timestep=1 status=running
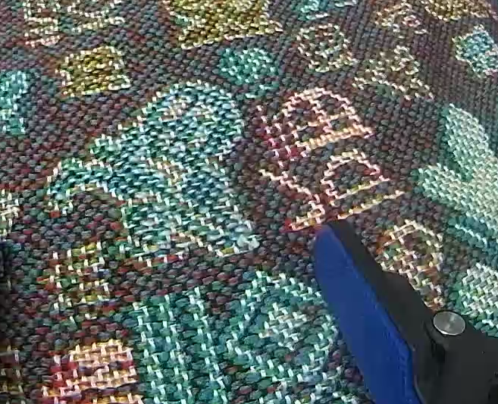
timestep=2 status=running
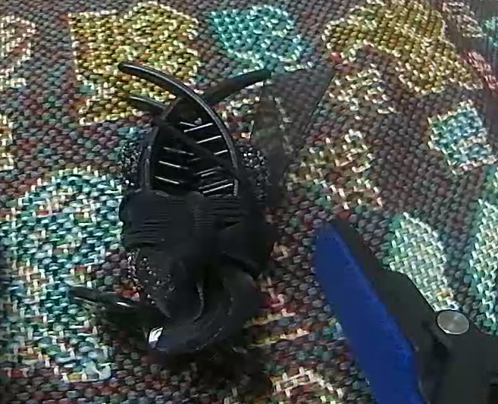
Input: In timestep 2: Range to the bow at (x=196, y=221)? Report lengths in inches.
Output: 3.7 inches.
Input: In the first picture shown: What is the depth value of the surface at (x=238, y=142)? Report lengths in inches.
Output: 5.4 inches.
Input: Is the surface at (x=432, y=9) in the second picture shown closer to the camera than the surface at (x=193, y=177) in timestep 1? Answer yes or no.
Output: No.
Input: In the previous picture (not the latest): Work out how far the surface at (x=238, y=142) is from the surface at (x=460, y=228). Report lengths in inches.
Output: 2.9 inches.
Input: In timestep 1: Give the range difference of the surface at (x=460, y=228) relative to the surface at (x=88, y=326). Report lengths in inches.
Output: 1.1 inches.
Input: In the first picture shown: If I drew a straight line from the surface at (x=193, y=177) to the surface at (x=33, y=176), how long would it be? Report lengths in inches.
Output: 1.8 inches.
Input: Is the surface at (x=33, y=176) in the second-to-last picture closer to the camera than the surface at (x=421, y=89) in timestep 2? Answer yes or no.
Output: Yes.
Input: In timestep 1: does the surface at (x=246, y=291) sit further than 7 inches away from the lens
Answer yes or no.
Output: No.
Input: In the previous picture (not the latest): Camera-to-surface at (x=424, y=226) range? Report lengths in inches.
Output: 5.2 inches.
